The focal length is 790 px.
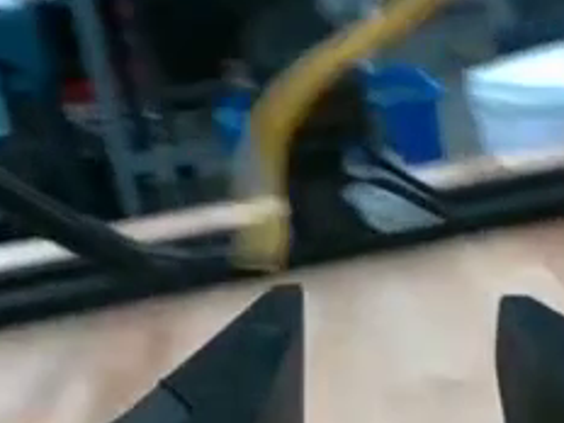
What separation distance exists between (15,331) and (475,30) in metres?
3.952

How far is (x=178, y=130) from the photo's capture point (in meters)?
2.802

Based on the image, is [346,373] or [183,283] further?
[183,283]

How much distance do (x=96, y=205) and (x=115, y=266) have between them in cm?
196.9

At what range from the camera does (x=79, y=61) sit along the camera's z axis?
8.066 feet

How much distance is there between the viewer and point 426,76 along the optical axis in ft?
6.614

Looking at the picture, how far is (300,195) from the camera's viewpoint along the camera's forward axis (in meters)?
0.567

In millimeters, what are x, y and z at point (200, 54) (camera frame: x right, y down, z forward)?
(-286, -564, 2823)

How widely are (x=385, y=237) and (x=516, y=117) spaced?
115.2cm

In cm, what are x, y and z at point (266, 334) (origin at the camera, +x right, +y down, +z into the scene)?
(-0.2, 1.4, 8.9)

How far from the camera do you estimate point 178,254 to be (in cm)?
57.4

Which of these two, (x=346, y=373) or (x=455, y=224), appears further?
(x=455, y=224)

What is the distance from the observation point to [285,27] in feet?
1.666

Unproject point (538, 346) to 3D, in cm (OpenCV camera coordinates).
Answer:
(2.9, 1.5, 8.7)

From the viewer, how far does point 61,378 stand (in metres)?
0.486

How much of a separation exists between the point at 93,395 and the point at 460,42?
3916mm

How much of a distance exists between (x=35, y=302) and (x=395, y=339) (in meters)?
0.265

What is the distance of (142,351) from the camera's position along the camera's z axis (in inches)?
19.69

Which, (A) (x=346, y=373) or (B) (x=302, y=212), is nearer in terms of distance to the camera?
(A) (x=346, y=373)

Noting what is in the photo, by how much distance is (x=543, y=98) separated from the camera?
5.159ft

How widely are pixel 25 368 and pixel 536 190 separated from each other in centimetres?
38.3
